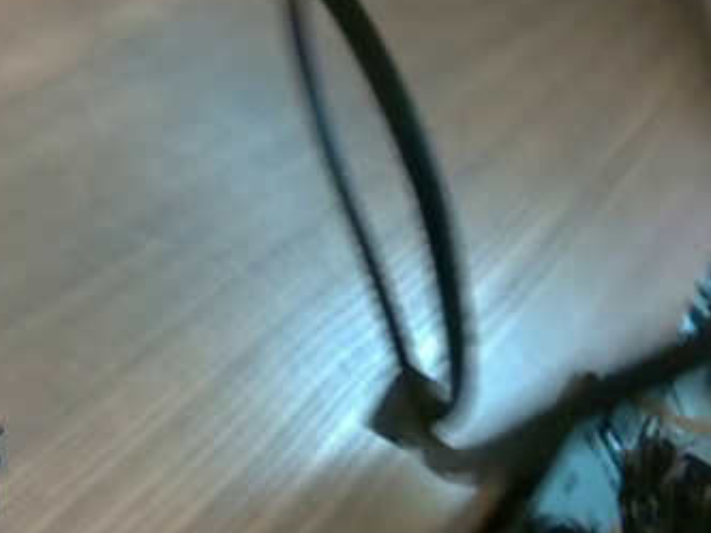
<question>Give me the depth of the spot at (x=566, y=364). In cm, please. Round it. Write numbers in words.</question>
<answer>Fifty-one centimetres</answer>
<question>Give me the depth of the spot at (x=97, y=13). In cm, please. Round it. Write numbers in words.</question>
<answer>Thirty centimetres</answer>
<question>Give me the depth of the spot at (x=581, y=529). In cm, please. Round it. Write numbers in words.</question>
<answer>Forty-five centimetres</answer>
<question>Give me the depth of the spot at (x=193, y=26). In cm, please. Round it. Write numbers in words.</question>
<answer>Thirty-three centimetres</answer>
